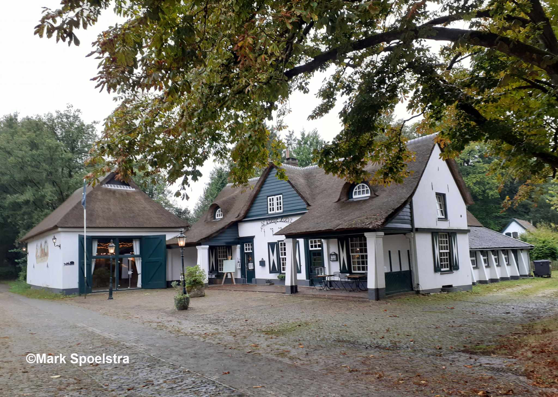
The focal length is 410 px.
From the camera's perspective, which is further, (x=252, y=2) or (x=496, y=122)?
(x=496, y=122)

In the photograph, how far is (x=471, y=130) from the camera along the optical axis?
10008 millimetres

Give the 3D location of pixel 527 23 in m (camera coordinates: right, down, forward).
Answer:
(5.15, -3.63, 8.60)

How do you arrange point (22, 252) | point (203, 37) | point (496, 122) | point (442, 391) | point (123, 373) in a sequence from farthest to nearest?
point (22, 252)
point (496, 122)
point (203, 37)
point (123, 373)
point (442, 391)

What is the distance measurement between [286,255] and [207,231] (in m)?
7.50

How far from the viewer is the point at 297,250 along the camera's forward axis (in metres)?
22.2

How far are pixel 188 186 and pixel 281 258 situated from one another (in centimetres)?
1492

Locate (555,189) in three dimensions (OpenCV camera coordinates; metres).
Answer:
(21.26, -0.72, 31.80)

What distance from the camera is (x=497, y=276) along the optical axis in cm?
2514

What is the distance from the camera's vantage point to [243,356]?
7.91m

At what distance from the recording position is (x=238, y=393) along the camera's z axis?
5719 millimetres

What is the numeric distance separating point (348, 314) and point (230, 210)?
16329mm

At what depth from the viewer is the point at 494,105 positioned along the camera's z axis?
1080 cm

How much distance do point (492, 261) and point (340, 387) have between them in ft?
74.4

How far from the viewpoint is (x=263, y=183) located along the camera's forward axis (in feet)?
81.4

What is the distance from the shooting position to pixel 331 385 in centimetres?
600

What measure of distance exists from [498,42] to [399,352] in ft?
20.1

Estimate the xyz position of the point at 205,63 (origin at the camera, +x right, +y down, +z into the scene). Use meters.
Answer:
(-1.49, -2.73, 8.42)

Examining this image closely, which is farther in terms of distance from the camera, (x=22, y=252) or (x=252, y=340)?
(x=22, y=252)

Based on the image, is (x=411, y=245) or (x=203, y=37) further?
(x=411, y=245)

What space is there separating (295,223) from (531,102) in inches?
445

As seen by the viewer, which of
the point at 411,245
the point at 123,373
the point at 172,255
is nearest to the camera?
the point at 123,373

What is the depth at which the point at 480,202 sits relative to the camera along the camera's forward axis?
45031 millimetres
